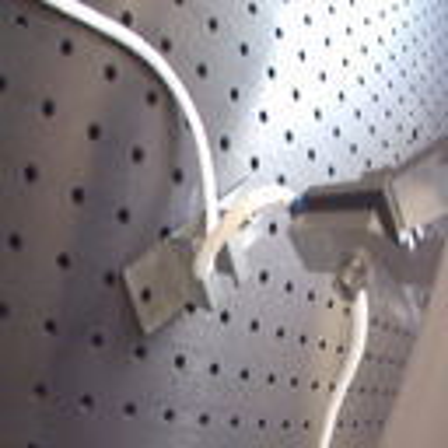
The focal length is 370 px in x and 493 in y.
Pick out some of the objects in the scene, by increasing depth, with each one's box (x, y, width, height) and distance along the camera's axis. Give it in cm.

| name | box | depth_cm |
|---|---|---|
| white cable | [42, 0, 175, 231] | 17.7 |
| gray metal bracket | [122, 182, 140, 154] | 19.0 |

